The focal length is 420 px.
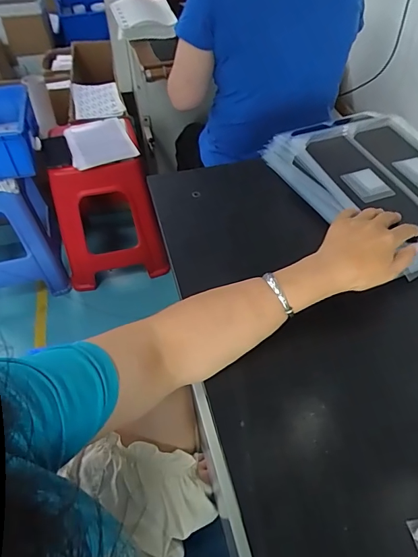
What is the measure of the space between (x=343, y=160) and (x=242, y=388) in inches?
15.52

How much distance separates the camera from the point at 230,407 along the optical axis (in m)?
0.436

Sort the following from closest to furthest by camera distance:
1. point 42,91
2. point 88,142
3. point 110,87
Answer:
point 88,142, point 110,87, point 42,91

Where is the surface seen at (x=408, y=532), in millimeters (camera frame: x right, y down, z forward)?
(173, 220, 364)

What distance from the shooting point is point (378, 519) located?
14.76 inches

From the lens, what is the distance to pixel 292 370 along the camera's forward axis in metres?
0.463

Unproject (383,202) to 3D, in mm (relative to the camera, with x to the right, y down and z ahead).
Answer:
(245, -106, 589)

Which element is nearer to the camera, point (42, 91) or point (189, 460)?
point (189, 460)

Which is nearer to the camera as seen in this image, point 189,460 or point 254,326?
point 254,326

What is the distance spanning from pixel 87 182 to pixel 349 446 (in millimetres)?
1079

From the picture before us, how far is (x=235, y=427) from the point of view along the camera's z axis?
42.3 centimetres

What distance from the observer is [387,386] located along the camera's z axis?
45.2 cm

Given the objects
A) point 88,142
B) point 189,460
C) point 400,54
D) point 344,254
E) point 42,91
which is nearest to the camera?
point 344,254

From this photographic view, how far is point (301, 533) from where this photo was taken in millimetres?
370

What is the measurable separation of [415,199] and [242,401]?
15.11 inches

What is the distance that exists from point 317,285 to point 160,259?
1082 mm

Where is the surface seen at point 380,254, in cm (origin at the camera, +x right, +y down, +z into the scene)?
(19.5, -2.7, 47.6)

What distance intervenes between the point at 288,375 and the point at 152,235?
1026 mm

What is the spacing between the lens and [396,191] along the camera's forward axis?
0.601 meters

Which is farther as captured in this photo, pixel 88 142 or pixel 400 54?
pixel 400 54

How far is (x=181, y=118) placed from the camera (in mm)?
1398

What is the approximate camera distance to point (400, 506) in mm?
382

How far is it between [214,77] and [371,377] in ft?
2.392
